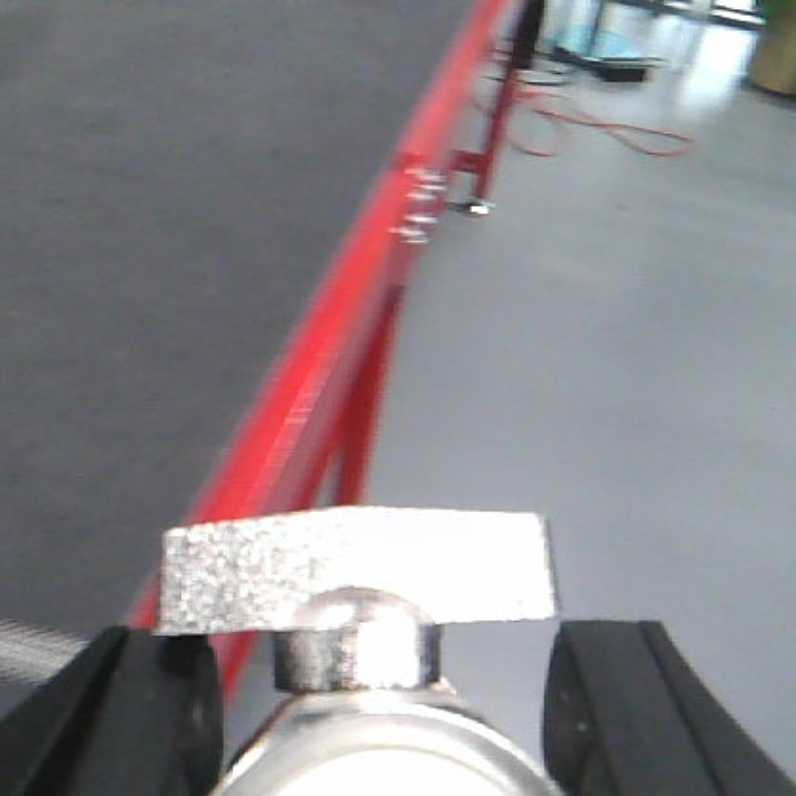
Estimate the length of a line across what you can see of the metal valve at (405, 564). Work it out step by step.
Actual span ~ 4.9 cm
Edges: (160, 575), (549, 559)
Span in the image = sqrt((549 - 160)**2 + (575 - 559)**2) = 389 px
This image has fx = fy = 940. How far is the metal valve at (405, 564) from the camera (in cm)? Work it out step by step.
Depth = focal length * actual span / span in the image = 940 * 4.9 / 389 = 11.8 cm
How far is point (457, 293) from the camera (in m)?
2.025
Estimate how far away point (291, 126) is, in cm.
93.0
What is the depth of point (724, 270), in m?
2.207
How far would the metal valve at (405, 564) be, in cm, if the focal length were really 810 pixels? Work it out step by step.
Depth = focal length * actual span / span in the image = 810 * 4.9 / 389 = 10.2 cm
